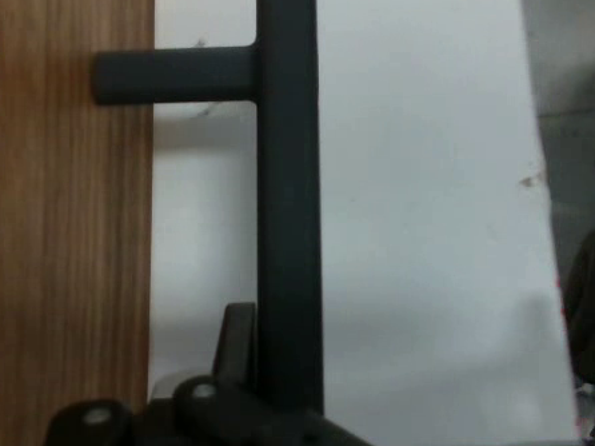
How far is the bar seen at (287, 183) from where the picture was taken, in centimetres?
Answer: 17.8
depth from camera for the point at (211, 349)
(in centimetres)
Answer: 24.5
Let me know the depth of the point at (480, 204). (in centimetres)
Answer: 24.3
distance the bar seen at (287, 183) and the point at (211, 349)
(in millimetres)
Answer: 85
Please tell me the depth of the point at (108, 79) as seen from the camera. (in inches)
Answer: 7.5
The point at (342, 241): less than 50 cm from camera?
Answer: yes
